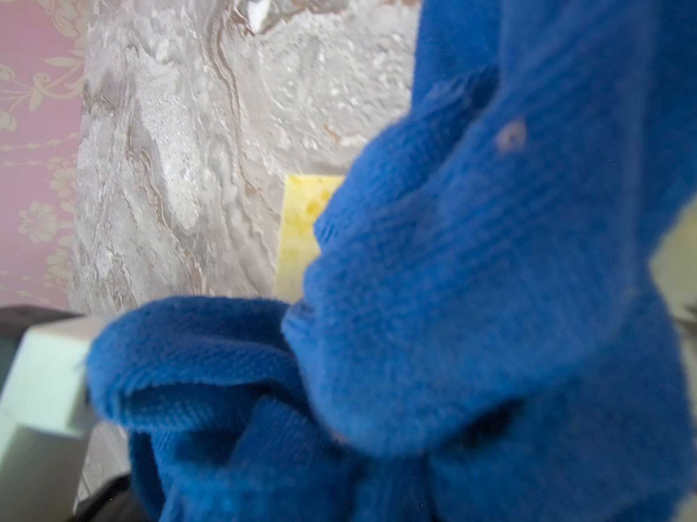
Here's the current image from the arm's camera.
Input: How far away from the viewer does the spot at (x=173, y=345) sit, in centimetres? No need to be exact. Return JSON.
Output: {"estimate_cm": 7}
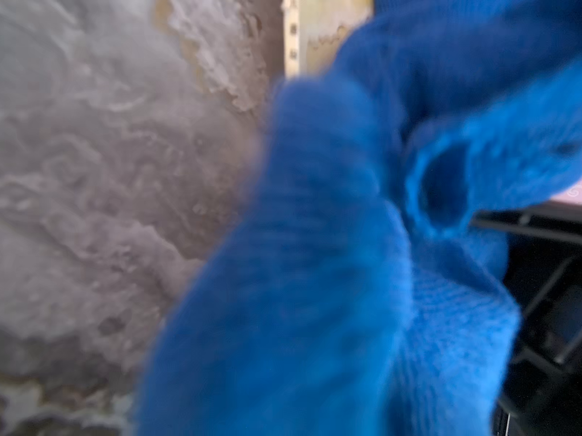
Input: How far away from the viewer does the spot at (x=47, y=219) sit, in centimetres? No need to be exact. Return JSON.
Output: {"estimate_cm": 5}
